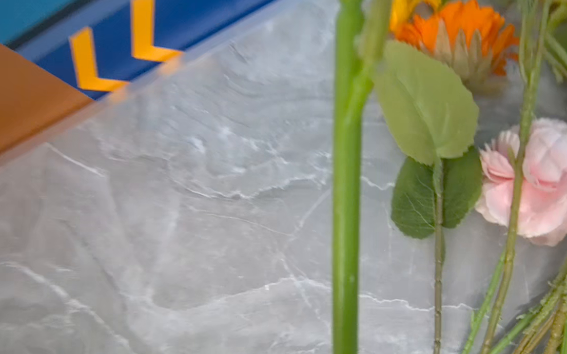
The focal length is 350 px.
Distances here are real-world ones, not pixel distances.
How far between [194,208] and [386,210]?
0.184m

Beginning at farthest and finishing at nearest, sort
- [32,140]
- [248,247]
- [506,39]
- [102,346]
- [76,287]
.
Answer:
[32,140] > [76,287] > [102,346] > [248,247] > [506,39]

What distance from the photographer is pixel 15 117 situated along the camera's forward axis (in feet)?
1.699

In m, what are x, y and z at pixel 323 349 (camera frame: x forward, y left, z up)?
(0.247, -0.030, -0.122)

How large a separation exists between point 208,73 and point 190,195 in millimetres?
127

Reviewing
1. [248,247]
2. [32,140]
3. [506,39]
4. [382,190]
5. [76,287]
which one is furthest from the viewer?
[32,140]

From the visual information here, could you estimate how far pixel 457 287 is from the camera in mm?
216

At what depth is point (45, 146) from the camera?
1.597 ft

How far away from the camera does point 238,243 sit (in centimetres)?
31.2

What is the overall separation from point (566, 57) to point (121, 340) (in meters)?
0.415

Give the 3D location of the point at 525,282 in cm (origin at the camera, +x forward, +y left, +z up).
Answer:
(19.6, -15.9, -6.4)

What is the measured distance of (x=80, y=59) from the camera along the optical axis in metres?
0.457

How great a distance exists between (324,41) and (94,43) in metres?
0.260

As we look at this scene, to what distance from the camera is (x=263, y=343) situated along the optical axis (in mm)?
271

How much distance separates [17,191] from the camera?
19.01 inches

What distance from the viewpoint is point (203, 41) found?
1.439 ft

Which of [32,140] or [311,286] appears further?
[32,140]

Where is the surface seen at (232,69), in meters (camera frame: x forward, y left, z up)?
(0.385, 0.048, 0.100)

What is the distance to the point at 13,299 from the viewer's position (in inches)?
16.67

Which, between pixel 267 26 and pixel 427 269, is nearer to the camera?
pixel 427 269

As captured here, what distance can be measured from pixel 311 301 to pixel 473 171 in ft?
0.493

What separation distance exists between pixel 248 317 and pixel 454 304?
0.538ft

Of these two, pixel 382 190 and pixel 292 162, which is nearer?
pixel 382 190
